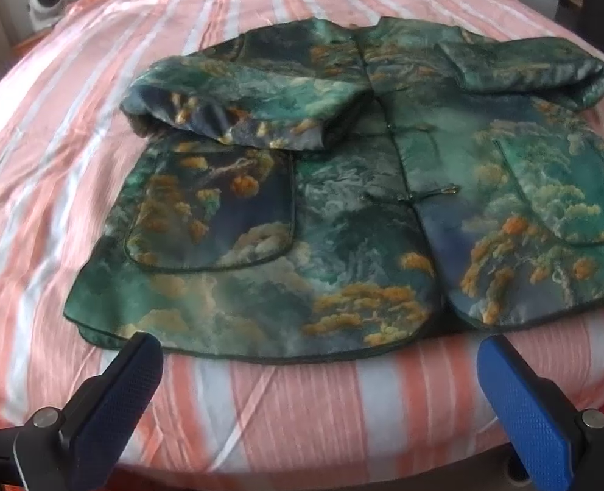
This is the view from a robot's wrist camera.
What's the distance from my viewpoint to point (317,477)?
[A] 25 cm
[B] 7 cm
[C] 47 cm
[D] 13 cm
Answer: A
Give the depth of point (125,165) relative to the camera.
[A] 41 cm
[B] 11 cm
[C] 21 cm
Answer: A
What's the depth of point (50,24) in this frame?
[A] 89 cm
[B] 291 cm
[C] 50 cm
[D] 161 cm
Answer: D
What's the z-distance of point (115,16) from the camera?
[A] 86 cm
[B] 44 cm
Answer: A
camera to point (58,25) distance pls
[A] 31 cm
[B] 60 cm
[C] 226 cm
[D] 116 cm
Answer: D
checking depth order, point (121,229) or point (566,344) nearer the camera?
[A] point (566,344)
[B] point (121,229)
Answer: A
